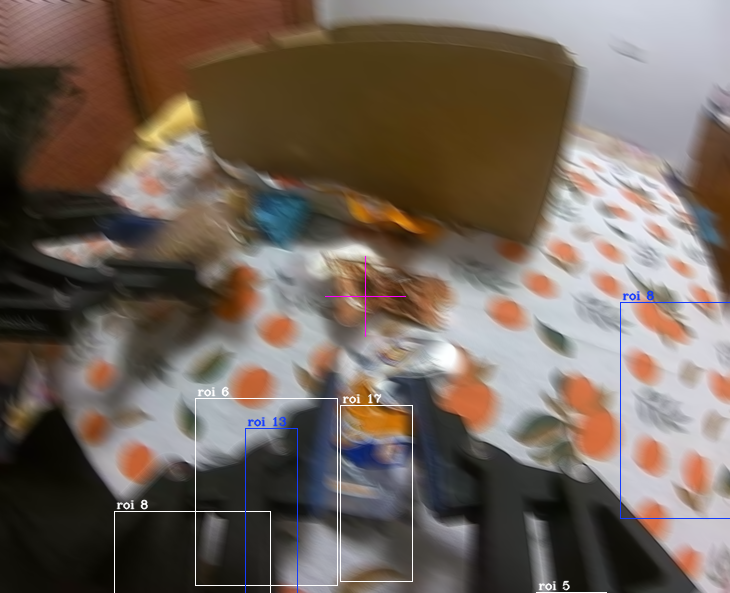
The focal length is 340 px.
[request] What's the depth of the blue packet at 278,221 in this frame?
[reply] Somewhere near 0.221 m.
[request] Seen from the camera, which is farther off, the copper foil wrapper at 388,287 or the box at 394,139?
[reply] The box lies farther out.
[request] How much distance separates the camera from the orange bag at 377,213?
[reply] The camera is 0.203 m from the orange bag at 377,213.
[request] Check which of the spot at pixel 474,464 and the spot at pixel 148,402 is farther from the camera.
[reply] The spot at pixel 148,402 is farther.
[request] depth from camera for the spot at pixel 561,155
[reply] Estimated at 0.152 m.
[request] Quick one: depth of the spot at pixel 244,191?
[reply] Its depth is about 0.162 m.
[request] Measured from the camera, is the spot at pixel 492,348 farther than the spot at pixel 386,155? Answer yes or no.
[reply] no
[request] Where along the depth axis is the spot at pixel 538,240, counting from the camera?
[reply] The spot at pixel 538,240 sits about 0.201 m away.
